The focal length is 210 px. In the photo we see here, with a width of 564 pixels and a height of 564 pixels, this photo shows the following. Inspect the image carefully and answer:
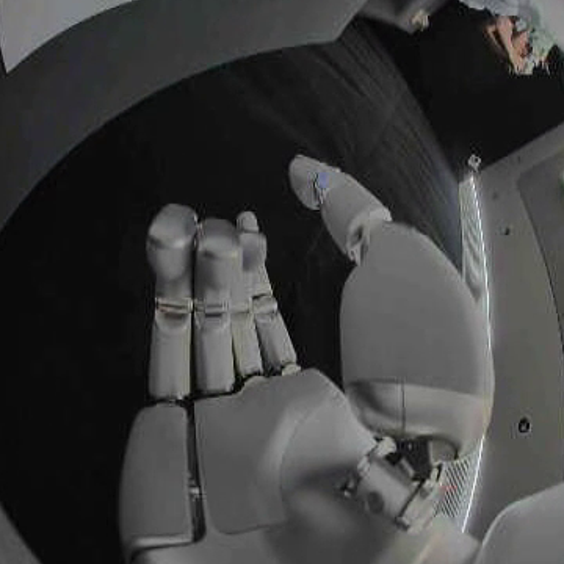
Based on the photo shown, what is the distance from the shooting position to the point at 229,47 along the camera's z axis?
10.65 inches

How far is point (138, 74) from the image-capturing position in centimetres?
17.9

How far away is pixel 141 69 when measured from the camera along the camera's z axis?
177mm

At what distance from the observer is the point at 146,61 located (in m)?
0.17

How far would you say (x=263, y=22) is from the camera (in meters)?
0.27

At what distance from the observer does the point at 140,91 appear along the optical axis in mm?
204

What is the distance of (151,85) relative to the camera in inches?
8.36

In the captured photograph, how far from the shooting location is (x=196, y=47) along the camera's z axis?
0.22m
